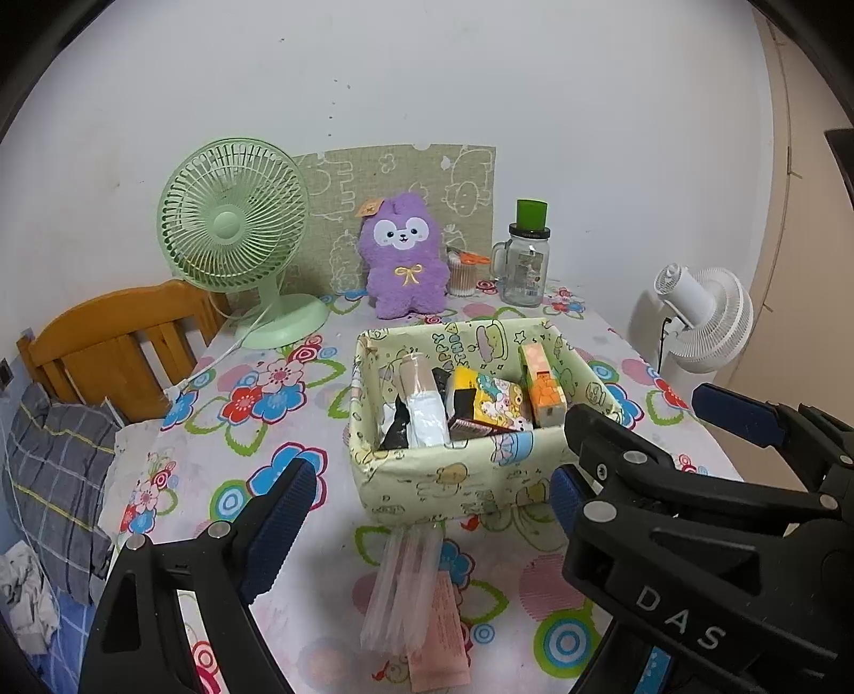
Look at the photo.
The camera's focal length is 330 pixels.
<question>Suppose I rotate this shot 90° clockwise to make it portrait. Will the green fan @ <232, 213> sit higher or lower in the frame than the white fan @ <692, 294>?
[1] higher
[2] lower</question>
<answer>1</answer>
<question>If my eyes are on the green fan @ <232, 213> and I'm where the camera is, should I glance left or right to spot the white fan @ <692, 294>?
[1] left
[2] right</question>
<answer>2</answer>
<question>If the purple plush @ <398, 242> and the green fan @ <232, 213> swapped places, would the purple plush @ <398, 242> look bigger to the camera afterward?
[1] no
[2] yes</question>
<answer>2</answer>
